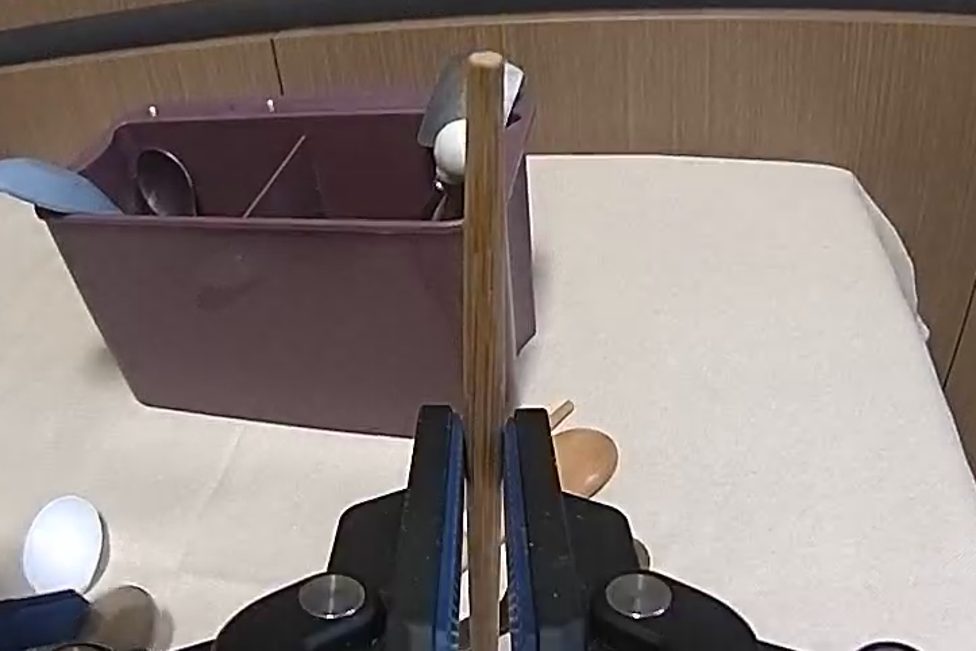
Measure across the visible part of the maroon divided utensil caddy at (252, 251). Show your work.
Real size: about 13.3 cm
Opposite edges: (250, 102), (256, 419)
Apparent size = sqrt((256 - 250)^2 + (419 - 102)^2) = 317 px
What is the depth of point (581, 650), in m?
0.075
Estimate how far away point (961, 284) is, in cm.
49.1
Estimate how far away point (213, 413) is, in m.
0.340
